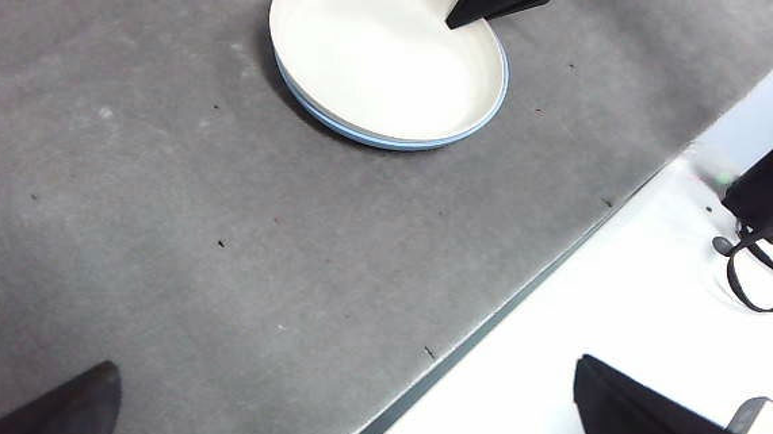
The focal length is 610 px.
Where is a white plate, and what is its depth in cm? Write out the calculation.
Pixel: (364, 43)
Edges: (272, 4), (503, 98)
Size in the image = √((503 − 272)² + (98 − 4)²) = 249 px
Real size ≈ 20.4 cm
Distance = focal length × real size / size in the image = 610 × 20.4 / 249 = 50.0 cm
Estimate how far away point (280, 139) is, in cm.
47.2
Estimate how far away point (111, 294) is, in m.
0.38
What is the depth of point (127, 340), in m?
0.37
